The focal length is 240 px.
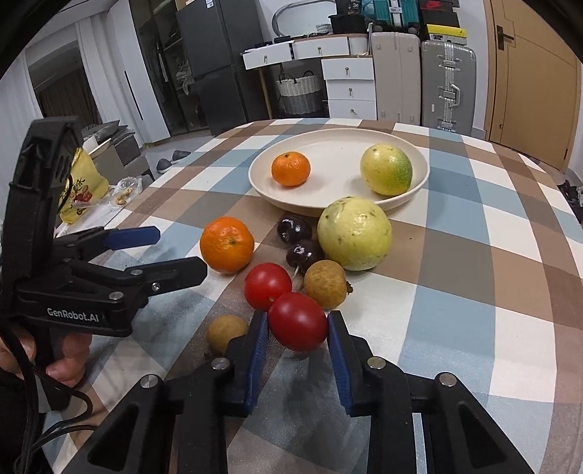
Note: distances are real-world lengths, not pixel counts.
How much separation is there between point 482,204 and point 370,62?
1.52 m

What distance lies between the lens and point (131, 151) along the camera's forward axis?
1.45m

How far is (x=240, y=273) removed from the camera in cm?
18.5

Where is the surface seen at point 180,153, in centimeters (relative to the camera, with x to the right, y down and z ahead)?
(-96.3, -74.7, 185.9)

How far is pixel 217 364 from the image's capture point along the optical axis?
0.07m

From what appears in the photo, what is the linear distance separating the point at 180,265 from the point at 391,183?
0.587 ft

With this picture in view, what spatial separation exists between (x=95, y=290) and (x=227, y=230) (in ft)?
0.33

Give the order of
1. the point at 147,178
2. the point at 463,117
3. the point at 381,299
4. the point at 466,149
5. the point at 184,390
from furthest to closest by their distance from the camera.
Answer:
the point at 147,178, the point at 463,117, the point at 466,149, the point at 381,299, the point at 184,390

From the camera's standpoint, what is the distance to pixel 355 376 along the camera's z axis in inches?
2.71

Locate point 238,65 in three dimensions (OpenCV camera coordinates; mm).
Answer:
(-450, -1446, 1603)

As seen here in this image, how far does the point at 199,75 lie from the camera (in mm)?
1796

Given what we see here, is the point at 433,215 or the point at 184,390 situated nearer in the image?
the point at 184,390

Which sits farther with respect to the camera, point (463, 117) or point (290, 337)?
point (463, 117)

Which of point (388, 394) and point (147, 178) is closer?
point (388, 394)

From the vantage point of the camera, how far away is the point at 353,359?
7.8 cm

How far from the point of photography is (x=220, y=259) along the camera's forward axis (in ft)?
0.54

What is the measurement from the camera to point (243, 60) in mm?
1613

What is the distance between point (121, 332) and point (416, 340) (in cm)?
15.6

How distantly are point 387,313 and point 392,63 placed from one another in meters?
1.62

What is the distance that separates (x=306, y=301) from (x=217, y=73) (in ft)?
7.51

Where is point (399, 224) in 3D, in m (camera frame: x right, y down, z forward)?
(0.093, -0.012, 0.195)

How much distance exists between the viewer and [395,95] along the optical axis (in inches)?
50.36

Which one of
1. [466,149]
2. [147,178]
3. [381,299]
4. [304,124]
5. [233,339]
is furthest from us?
[147,178]
